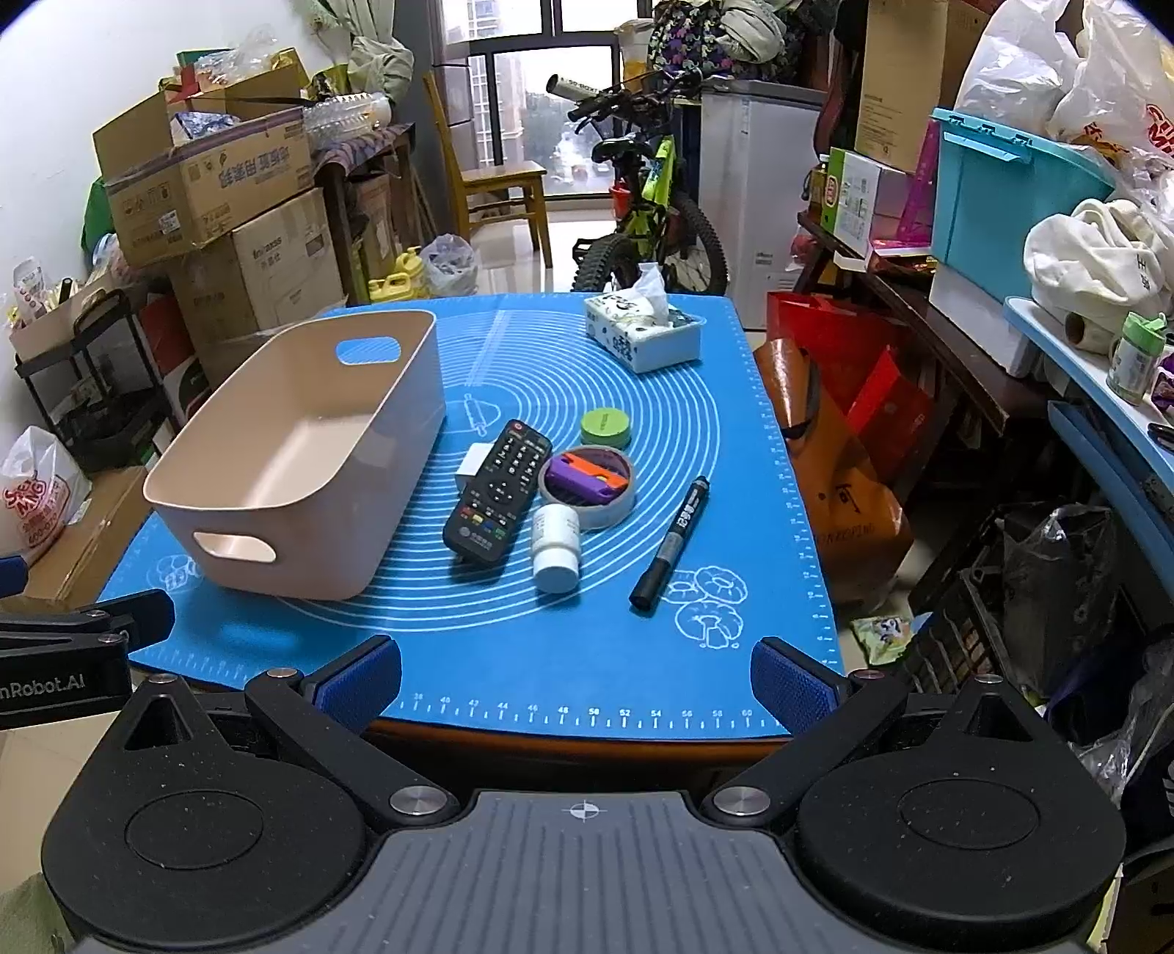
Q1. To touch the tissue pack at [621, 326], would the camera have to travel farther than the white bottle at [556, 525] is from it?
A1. yes

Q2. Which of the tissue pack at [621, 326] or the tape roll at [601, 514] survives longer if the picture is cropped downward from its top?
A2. the tape roll

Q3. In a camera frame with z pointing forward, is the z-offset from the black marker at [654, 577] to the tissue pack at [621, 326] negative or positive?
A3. positive

